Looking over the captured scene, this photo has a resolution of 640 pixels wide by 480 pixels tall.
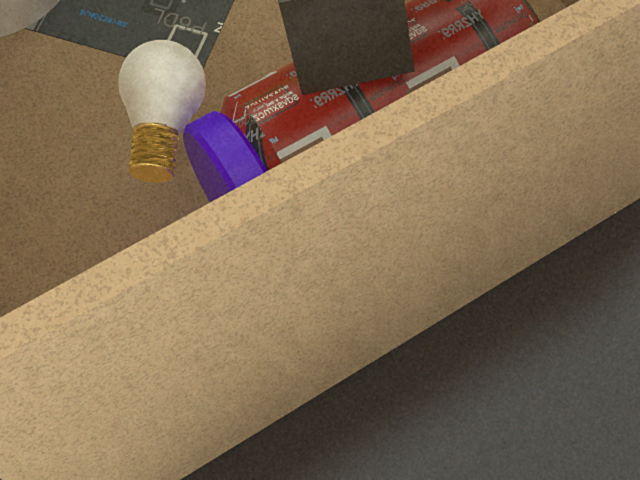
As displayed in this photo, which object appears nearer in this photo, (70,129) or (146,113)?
(146,113)

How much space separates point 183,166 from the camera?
428mm

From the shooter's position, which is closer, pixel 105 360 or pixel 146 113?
pixel 105 360

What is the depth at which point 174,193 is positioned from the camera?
0.42 meters

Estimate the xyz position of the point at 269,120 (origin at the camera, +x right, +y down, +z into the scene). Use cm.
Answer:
(-1.8, -4.2, 36.1)

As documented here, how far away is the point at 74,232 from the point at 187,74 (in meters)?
0.09

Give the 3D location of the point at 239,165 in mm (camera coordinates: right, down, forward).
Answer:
(-28, -26, 357)

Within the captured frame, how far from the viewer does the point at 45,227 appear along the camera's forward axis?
1.364ft

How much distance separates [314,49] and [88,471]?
0.517 ft

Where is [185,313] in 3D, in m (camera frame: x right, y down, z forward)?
(-0.033, 0.018, 0.253)

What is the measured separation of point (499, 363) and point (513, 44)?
6.83 inches

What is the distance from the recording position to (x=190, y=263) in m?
0.23

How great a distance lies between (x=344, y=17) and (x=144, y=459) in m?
0.16

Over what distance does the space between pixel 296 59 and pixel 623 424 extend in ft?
0.60

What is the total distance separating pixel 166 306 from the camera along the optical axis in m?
0.24

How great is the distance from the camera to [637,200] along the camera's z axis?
1.389 ft

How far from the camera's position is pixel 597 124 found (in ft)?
1.03

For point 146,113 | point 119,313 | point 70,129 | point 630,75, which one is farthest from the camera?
point 70,129

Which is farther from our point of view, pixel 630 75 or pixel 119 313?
pixel 630 75

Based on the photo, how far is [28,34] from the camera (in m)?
0.46

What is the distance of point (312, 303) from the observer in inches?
11.82

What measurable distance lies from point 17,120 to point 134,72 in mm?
95

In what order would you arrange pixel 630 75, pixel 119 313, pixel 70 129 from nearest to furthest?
pixel 119 313, pixel 630 75, pixel 70 129
